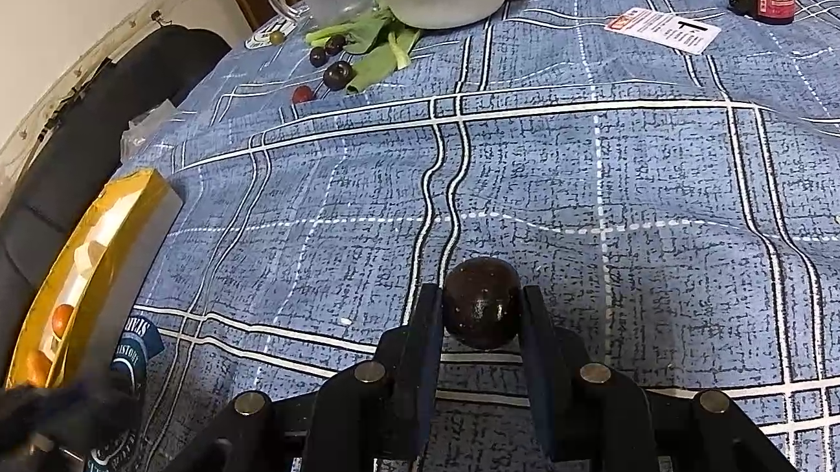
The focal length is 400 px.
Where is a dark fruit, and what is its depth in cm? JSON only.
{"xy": [483, 287], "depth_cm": 11.4}
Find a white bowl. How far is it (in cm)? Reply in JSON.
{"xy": [443, 6], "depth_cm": 30.8}
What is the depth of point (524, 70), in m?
0.26
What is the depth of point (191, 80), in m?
1.04
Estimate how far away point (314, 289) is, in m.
0.18
